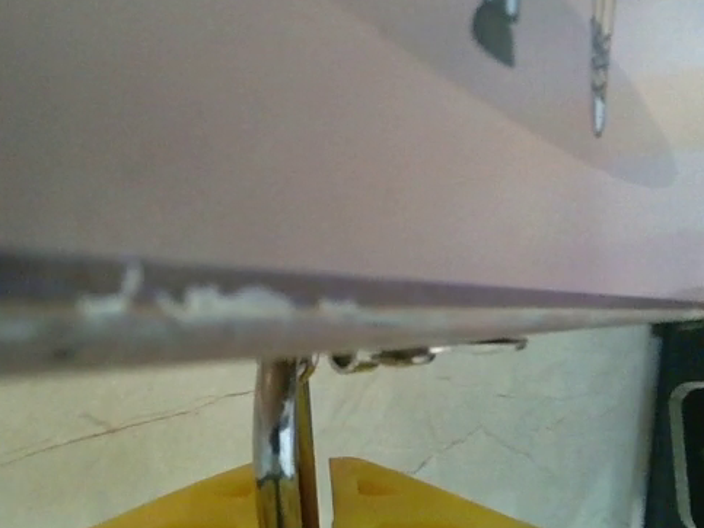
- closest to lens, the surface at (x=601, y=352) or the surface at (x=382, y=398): surface at (x=382, y=398)
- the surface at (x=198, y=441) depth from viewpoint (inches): 5
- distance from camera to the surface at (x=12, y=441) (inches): 4
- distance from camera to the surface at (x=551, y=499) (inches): 12
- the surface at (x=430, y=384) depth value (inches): 8
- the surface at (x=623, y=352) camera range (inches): 16
